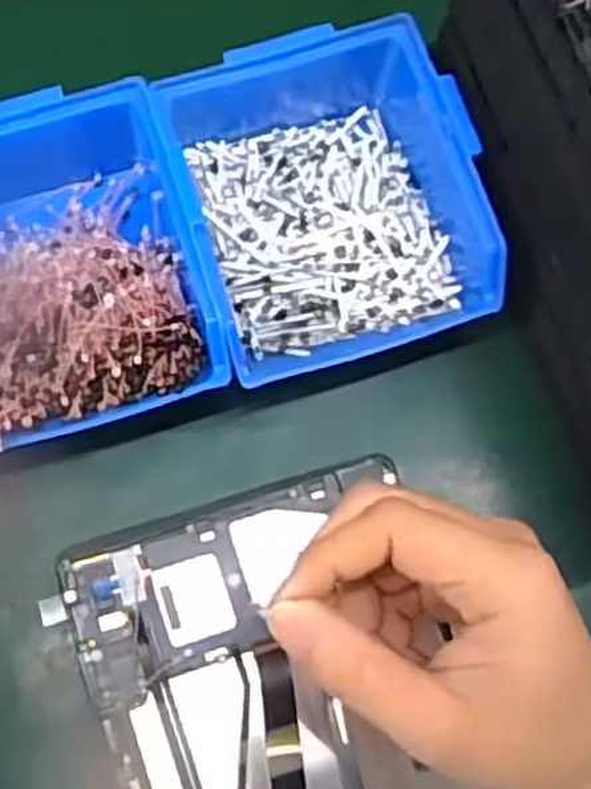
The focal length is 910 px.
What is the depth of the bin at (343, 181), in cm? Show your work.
Edges: (291, 33), (381, 354)
Real span ≈ 15.0 cm
Apparent span = √((381 - 291)² + (354 - 33)²) = 333 px
Distance from the camera = focal length × real span / apparent span = 910 × 15.0 / 333 = 41.0 cm
